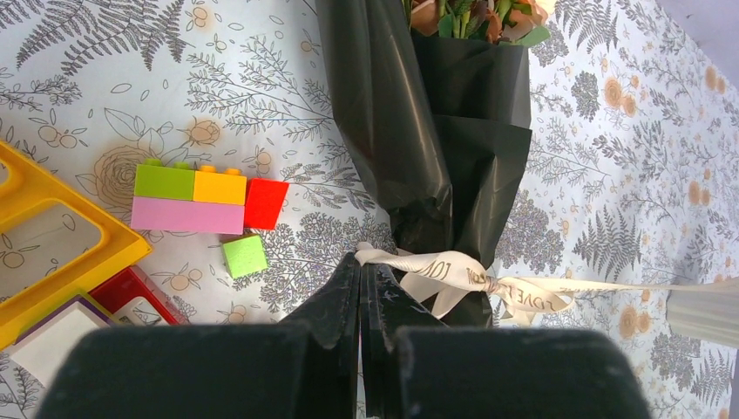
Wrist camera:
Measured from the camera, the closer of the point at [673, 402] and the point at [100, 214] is the point at [100, 214].
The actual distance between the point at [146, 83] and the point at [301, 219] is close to 0.141m.
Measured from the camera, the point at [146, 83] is 0.247m away.
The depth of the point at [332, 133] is 0.309m.
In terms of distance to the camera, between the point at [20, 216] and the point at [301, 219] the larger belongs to the point at [301, 219].
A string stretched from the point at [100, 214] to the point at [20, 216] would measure 0.037m.
